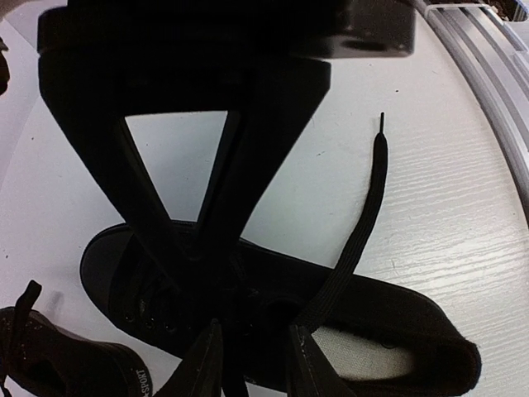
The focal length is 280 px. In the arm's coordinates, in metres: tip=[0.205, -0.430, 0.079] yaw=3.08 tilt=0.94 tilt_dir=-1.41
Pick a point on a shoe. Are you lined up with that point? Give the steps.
Shoe: pixel (52, 363)
Going straight down, the gripper lands at: (278, 333)
Offset right in the picture ≈ -0.151 m
Offset up in the picture ≈ -0.040 m
Picture right, in the arm's axes = (cos(yaw), sin(yaw)) = (cos(3.08), sin(3.08)) = (-0.998, 0.062)
Picture up, in the arm's axes = (-sin(yaw), cos(yaw)) = (-0.062, -0.998)
Move = offset right × picture right + offset up × picture up = -0.151 × (-0.998, 0.062) + (-0.040) × (-0.062, -0.998) = (0.153, 0.031) m
Target = tip + move = (0.205, -0.430) + (0.153, 0.031) = (0.358, -0.399) m
Length of the move = √(0.153² + 0.031²) = 0.156 m
Lined up (within 0.02 m)? 0.156 ≥ 0.02, so no
